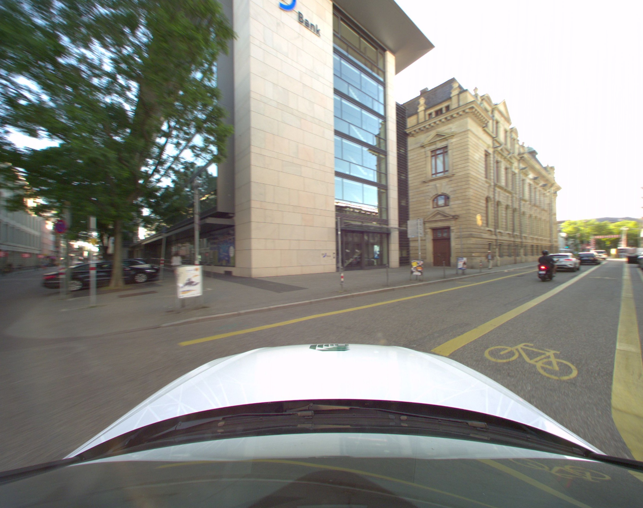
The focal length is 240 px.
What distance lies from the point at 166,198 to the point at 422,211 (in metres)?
23.1

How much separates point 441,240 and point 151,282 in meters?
24.9

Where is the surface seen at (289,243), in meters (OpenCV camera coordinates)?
(-2.44, -0.63, 16.20)

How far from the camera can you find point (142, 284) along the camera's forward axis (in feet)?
42.8

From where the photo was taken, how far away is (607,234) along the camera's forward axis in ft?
199

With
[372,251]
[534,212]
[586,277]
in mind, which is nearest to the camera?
[586,277]

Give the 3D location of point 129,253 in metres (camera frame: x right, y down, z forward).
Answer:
(-54.29, 0.14, 66.40)

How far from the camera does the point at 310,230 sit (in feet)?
56.8

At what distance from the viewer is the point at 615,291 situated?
9.29 m

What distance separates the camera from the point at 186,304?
23.9ft

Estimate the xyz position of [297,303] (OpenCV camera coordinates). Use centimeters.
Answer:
(-95, 169, 804)

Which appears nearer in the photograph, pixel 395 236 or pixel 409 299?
pixel 409 299

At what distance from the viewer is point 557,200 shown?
163 ft

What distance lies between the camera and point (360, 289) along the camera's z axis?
10239mm

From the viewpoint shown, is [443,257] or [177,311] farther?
[443,257]

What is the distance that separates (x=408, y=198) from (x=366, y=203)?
778 centimetres

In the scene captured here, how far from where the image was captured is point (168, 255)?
31.8m

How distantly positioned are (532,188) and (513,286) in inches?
1523

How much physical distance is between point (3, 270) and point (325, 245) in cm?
4914

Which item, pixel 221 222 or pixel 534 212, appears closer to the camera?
pixel 221 222

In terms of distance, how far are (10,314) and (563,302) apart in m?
17.1

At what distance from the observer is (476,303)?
7.28 m

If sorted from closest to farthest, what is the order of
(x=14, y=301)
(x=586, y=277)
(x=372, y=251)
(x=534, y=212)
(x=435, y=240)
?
1. (x=14, y=301)
2. (x=586, y=277)
3. (x=435, y=240)
4. (x=534, y=212)
5. (x=372, y=251)
